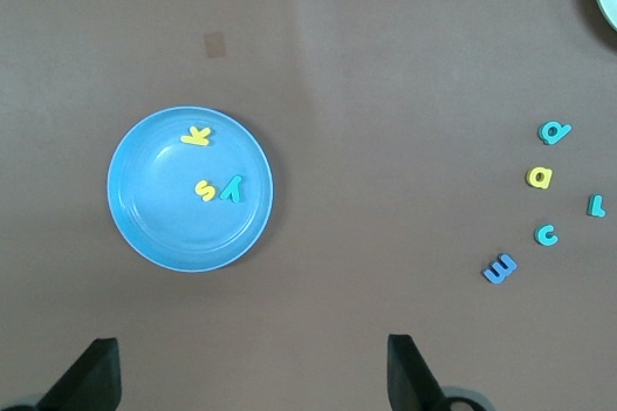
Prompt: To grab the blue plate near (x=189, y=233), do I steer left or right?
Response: Easy: left.

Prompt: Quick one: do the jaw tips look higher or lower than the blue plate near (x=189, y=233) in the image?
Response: The jaw tips are lower in the image.

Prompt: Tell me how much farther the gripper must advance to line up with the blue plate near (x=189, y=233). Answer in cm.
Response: 39.5 cm in the pointing direction.

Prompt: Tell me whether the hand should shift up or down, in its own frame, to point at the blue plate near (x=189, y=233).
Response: It's down in the gripper's frame.

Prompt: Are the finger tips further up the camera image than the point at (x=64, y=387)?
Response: Yes.

